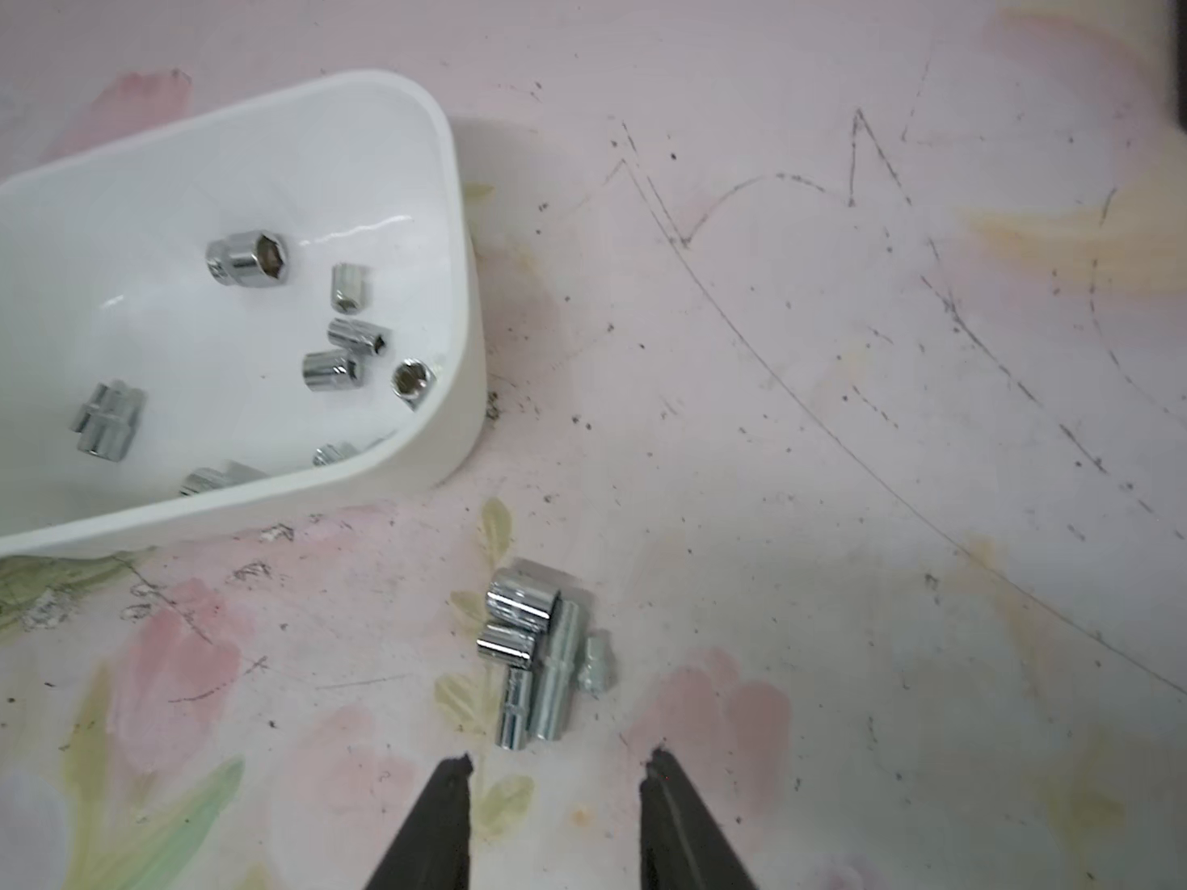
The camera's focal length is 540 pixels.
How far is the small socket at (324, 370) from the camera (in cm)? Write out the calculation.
Physical size ≈ 2.8 cm
Edges: (302, 372), (361, 368)
Size in pixels = √((361 − 302)² + (372 − 368)²) = 59 px
Distance from the camera = focal length × physical size ÷ size in pixels = 540 × 2.8 ÷ 59 = 25.6 cm
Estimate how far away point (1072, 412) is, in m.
0.20
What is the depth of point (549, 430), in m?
0.23
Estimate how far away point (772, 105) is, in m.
0.26
